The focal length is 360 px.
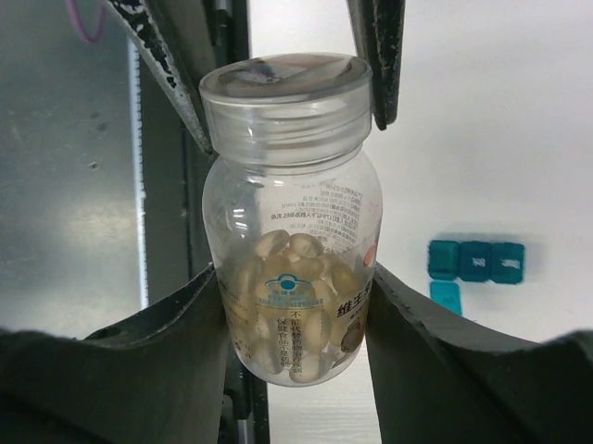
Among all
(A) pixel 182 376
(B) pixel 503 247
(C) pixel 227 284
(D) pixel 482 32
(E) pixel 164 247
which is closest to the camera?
(A) pixel 182 376

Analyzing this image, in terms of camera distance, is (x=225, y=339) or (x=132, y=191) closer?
(x=225, y=339)

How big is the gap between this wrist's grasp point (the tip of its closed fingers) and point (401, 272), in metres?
0.262

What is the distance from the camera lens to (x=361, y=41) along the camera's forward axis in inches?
3.41

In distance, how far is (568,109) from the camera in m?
0.352

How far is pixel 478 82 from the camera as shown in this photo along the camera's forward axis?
370 mm

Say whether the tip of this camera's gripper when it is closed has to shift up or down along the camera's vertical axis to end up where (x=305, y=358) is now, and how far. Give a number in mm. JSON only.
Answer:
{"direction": "down", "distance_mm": 25}

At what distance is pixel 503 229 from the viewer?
1.195ft

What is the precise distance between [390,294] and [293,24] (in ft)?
1.304

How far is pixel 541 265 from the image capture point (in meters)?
0.357

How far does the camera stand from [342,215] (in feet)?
0.298

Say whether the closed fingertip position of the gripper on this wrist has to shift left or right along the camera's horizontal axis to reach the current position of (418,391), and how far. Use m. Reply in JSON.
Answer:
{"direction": "right", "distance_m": 0.026}

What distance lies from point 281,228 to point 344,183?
1.9cm

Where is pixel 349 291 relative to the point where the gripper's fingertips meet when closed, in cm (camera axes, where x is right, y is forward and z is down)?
(1.5, -4.6, 0.2)

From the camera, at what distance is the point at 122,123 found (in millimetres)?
453

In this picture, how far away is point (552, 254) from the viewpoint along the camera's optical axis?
13.96 inches

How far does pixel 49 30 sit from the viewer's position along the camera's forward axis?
47.8cm

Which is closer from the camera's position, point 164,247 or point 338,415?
point 338,415

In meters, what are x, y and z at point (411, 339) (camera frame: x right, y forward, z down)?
(0.024, 0.080, 0.026)

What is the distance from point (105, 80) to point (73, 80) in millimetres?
49

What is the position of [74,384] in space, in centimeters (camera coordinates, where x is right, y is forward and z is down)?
(-3.1, 4.9, 2.2)

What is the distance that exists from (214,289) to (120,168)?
40.6cm

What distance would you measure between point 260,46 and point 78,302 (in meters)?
0.396

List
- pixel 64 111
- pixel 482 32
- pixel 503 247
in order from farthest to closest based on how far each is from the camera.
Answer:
pixel 64 111 → pixel 482 32 → pixel 503 247

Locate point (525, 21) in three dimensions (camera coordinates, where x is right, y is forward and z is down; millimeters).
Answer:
(227, 361, -204)

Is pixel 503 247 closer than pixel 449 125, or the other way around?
pixel 503 247

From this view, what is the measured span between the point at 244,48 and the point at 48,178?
31.0 cm
